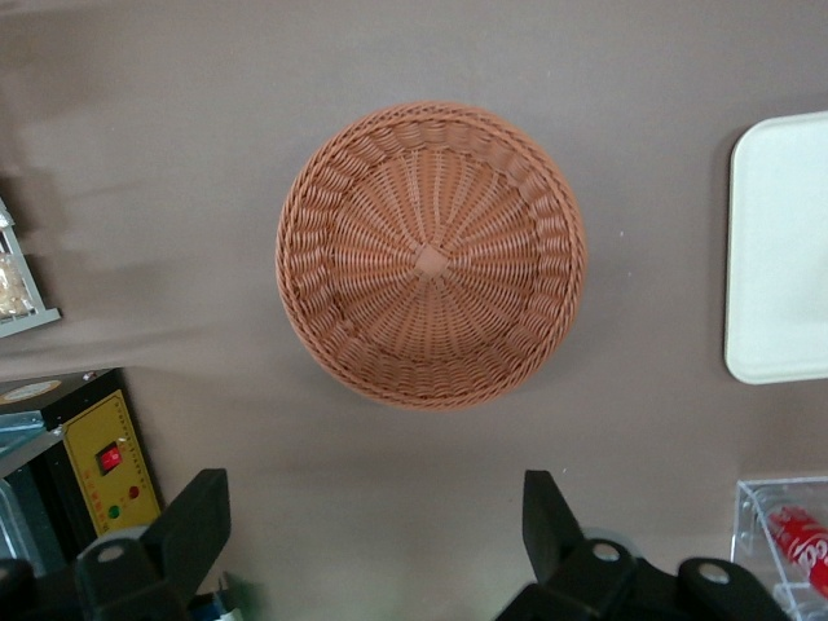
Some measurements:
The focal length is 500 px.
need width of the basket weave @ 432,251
0.291 meters
